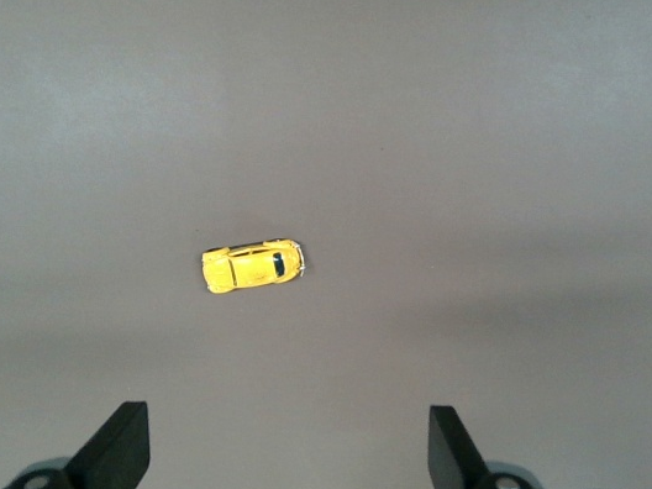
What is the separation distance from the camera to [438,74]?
1.610 ft

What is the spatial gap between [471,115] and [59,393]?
1.869ft

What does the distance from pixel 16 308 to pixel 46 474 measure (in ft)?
1.712

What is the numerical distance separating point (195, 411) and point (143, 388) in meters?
0.067

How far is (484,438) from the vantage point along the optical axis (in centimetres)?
56.7

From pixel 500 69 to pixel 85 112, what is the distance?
437 mm

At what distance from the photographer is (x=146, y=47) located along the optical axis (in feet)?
1.606

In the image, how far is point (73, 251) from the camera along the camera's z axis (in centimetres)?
53.4

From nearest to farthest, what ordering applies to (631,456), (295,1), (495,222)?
(295,1), (495,222), (631,456)

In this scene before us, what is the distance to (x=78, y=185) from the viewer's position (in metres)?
0.519

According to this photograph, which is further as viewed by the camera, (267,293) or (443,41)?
(267,293)

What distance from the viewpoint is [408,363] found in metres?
0.553

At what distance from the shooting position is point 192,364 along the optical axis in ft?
1.832

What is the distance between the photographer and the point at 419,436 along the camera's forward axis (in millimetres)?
569

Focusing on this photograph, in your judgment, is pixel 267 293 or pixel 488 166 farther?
pixel 267 293

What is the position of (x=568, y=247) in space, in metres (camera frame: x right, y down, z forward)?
(0.266, 0.003, 0.523)

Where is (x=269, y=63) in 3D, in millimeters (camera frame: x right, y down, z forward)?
(-58, -187, 491)

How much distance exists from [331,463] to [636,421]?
363 millimetres

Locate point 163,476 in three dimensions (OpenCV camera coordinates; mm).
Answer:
(-201, 287, 588)

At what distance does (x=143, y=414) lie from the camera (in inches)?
5.89

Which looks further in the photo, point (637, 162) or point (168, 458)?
point (168, 458)

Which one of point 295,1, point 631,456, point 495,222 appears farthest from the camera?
point 631,456

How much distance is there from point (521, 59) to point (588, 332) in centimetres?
31.0
